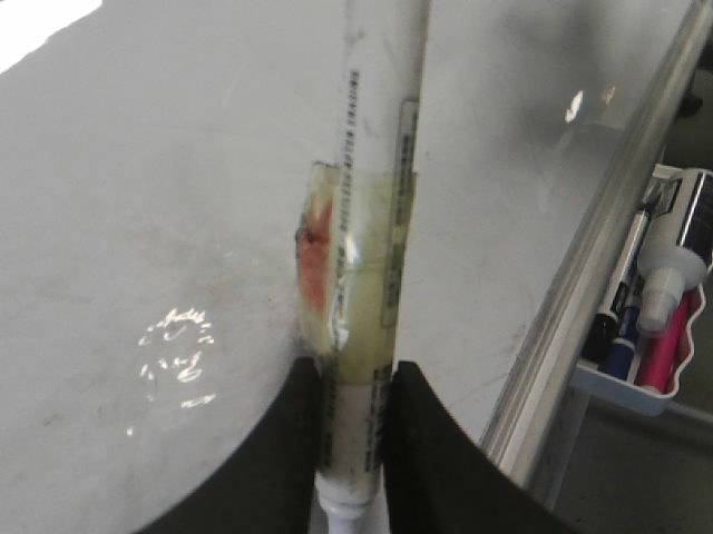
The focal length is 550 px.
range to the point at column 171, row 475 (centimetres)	12.9
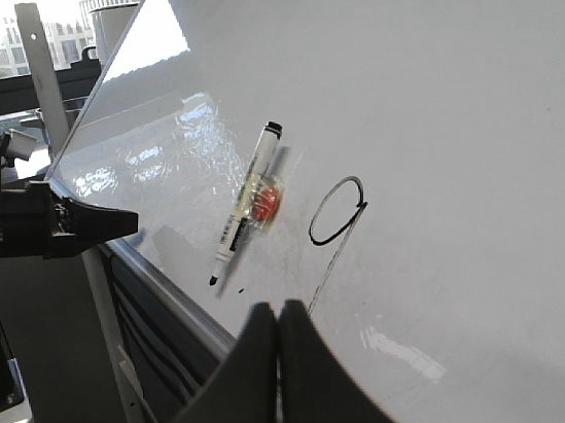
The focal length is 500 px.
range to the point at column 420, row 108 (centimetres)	32.5
